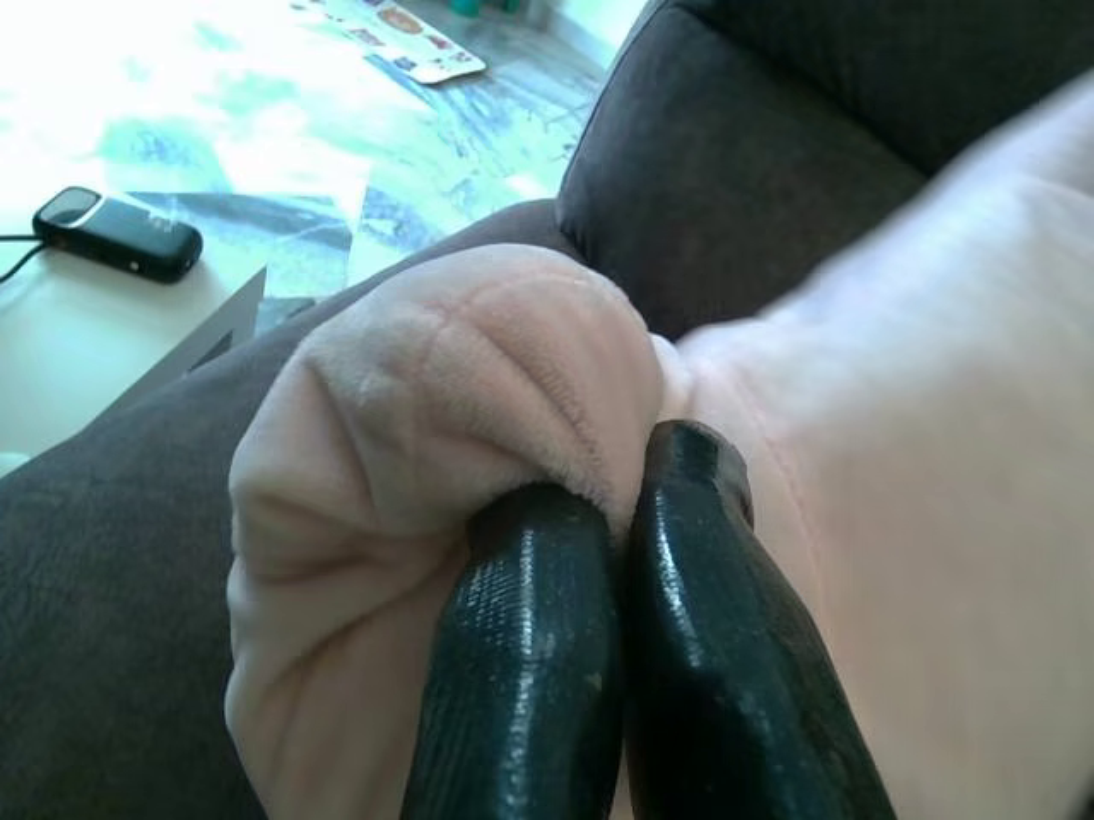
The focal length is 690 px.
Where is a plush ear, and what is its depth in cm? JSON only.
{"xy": [496, 371], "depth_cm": 7.6}
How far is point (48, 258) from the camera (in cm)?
59.8
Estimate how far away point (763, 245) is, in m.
0.468
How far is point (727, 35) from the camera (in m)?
0.472
